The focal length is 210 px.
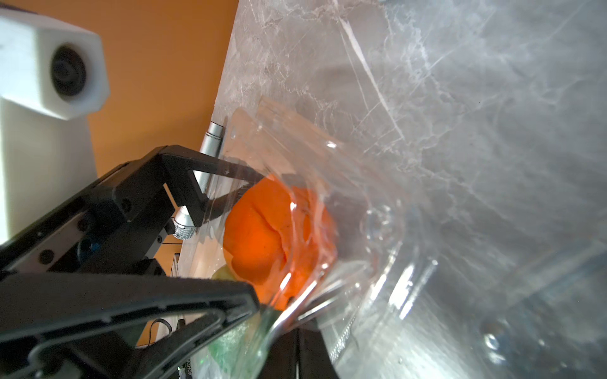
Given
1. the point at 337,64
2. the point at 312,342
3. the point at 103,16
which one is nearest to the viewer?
the point at 312,342

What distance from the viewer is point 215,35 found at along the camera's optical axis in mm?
514

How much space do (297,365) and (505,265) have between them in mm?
89

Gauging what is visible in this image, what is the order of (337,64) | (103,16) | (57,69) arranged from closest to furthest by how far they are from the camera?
(57,69)
(337,64)
(103,16)

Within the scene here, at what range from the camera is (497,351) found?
0.275ft

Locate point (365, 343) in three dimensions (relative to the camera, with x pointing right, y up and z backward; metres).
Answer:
(0.040, -0.086, -0.124)

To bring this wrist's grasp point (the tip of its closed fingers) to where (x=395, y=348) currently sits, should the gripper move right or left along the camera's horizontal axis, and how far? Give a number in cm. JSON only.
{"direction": "right", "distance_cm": 5.2}

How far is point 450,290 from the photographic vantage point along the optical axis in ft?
0.322

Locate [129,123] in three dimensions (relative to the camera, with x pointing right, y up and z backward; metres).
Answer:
(-0.373, 0.128, -0.471)

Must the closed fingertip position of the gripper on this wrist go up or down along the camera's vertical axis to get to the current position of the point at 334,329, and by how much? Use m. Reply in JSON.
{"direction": "down", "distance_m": 0.036}

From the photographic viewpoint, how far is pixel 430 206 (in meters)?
0.111

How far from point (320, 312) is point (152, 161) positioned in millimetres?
156

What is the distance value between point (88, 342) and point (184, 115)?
0.522 metres

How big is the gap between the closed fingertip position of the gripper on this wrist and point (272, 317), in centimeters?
3.9

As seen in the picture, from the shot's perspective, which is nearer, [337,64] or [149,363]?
[149,363]

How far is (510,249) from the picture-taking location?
8.5cm

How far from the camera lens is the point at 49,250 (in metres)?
0.097

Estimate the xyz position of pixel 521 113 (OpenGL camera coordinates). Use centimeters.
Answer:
(9.4, 2.8, -8.9)

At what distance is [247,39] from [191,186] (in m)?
0.339

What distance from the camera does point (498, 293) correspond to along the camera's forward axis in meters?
0.086

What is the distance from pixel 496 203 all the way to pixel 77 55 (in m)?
0.195

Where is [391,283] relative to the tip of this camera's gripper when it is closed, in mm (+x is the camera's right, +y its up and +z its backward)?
(52, 0, -23)

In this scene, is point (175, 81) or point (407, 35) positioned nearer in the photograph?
point (407, 35)

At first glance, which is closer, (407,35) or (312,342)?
(312,342)

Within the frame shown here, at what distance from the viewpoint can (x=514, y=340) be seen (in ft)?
0.264

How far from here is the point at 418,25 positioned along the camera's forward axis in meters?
0.131

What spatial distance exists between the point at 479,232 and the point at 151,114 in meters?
0.596
